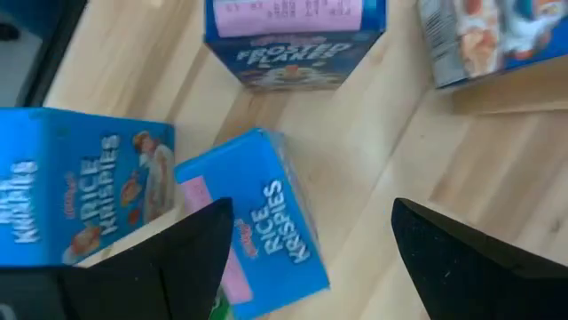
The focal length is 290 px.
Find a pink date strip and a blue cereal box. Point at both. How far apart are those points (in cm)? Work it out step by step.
Pink date strip: at (245, 17), depth ≈ 10.5 cm
Blue cereal box: at (87, 183), depth ≈ 14.0 cm
Gap in the image plane ≈ 10.5 cm
Depth gap = 14.0 − 10.5 = 3.5 cm
Distance = √(gap in the image plane² + depth gap²) = √(10.5² + 3.5²) = 11.1 cm
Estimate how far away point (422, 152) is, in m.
0.228
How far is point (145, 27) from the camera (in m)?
0.228
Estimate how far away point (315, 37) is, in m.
0.117
